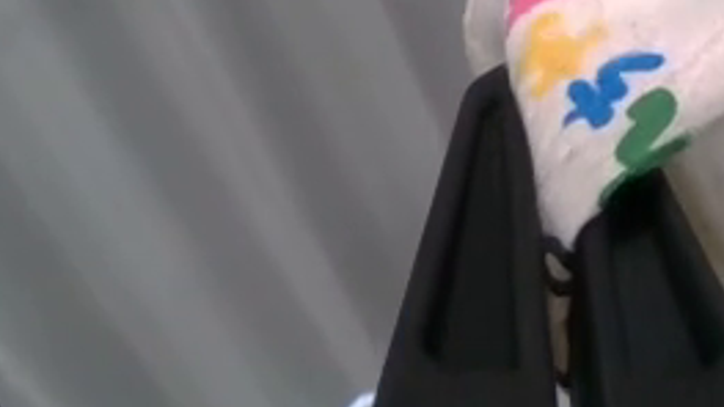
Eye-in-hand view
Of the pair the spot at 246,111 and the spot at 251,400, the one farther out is the spot at 251,400.
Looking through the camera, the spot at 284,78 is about 4.1 feet away.
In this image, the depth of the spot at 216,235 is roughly 4.4 feet.
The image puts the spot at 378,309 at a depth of 4.7 feet.
